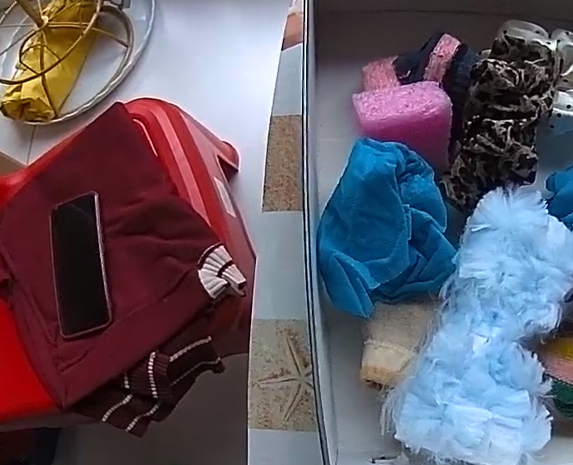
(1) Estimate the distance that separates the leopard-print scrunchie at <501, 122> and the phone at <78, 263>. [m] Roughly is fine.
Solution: I get 0.50 m.
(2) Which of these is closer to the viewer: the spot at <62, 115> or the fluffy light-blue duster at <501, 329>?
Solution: Pretty sure it's the fluffy light-blue duster at <501, 329>.
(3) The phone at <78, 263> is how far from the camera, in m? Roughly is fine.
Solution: Roughly 0.57 m from the viewpoint.
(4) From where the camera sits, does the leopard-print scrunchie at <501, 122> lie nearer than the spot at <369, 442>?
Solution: Yes.
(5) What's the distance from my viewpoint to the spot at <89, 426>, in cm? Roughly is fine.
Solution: Roughly 86 cm.
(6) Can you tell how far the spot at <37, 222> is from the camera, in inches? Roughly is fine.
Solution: It's roughly 23 in from the lens.
